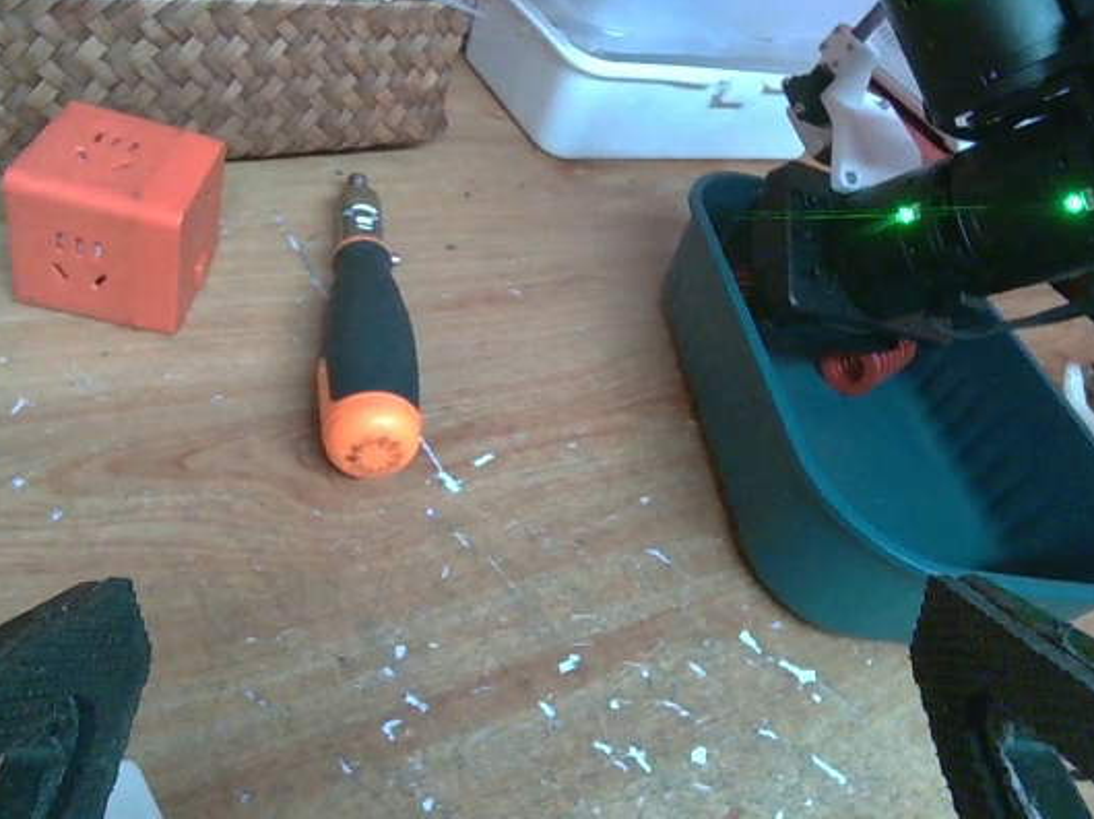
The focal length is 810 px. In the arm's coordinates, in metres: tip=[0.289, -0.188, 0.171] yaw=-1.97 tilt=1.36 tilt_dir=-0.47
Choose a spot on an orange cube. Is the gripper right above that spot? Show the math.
Orange cube: at (116, 194)
Where the gripper would land: below the picture
Offset right in the picture: about -0.119 m
Offset up in the picture: about 0.190 m
Picture right, in the arm's axes = (cos(yaw), sin(yaw)) = (cos(-1.97), sin(-1.97)) = (-0.389, -0.921)
Picture up, in the arm's axes = (-sin(yaw), cos(yaw)) = (0.921, -0.389)
Move = offset right * picture right + offset up * picture up = -0.119 * (-0.389, -0.921) + 0.190 * (0.921, -0.389) = (0.221, 0.036) m
Target = tip + move = (0.289, -0.188) + (0.221, 0.036) = (0.510, -0.152) m
Length of the move = sqrt(0.221^2 + 0.036^2) = 0.224 m
Lined up (within 0.02 m)? 0.224 >= 0.02, so no
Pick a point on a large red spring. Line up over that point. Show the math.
Large red spring: at (853, 374)
Where the gripper would land: below the picture
Offset right in the picture: about 0.218 m
Offset up in the picture: about 0.258 m
Picture right, in the arm's axes = (cos(yaw), sin(yaw)) = (cos(-1.97), sin(-1.97)) = (-0.389, -0.921)
Picture up, in the arm's axes = (-sin(yaw), cos(yaw)) = (0.921, -0.389)
Move = offset right * picture right + offset up * picture up = 0.218 * (-0.389, -0.921) + 0.258 * (0.921, -0.389) = (0.153, -0.301) m
Target = tip + move = (0.289, -0.188) + (0.153, -0.301) = (0.442, -0.489) m
Length of the move = sqrt(0.153^2 + (-0.301)^2) = 0.338 m
Lined up already (within 0.02 m)? 0.338 >= 0.02, so no
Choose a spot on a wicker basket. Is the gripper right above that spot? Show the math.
Wicker basket: at (281, 75)
Where the gripper would land: below the picture
Offset right in the picture: about -0.093 m
Offset up in the picture: about 0.317 m
Picture right, in the arm's axes = (cos(yaw), sin(yaw)) = (cos(-1.97), sin(-1.97)) = (-0.389, -0.921)
Picture up, in the arm's axes = (-sin(yaw), cos(yaw)) = (0.921, -0.389)
Move = offset right * picture right + offset up * picture up = -0.093 * (-0.389, -0.921) + 0.317 * (0.921, -0.389) = (0.328, -0.038) m
Target = tip + move = (0.289, -0.188) + (0.328, -0.038) = (0.617, -0.226) m
Length of the move = sqrt(0.328^2 + (-0.038)^2) = 0.330 m
Lined up (within 0.02 m)? 0.330 >= 0.02, so no
